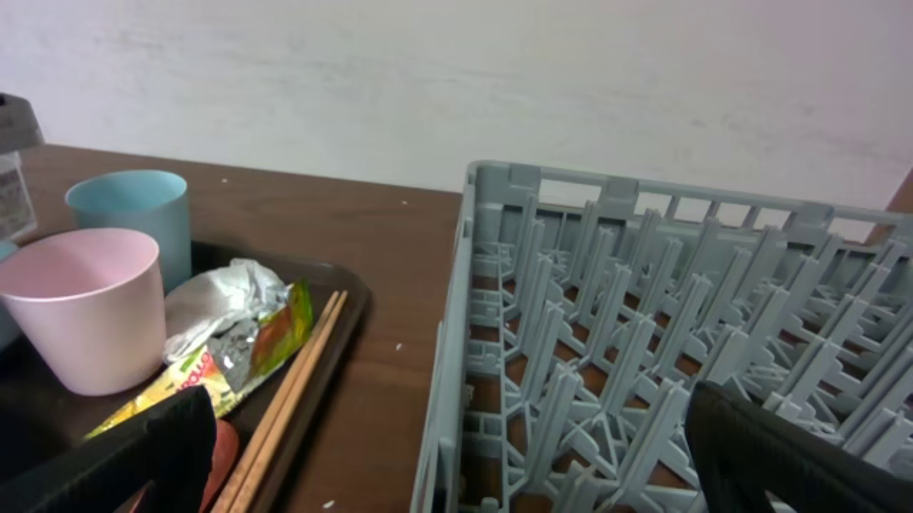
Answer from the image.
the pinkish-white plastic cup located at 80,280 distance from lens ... 28.5 cm
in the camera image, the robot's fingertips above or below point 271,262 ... Below
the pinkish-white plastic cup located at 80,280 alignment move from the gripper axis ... Left: 23.2 cm, down: 6.1 cm
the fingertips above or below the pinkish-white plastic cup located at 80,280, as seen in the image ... Below
